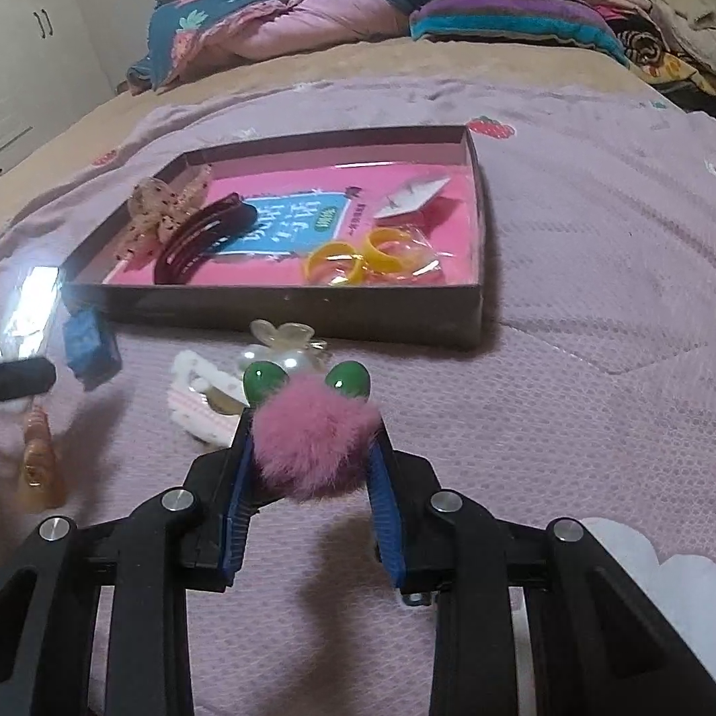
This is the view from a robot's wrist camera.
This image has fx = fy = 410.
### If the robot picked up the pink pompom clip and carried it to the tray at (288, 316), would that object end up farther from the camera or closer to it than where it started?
farther

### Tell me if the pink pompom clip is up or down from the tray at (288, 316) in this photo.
down

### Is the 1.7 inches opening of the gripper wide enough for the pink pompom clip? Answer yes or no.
yes

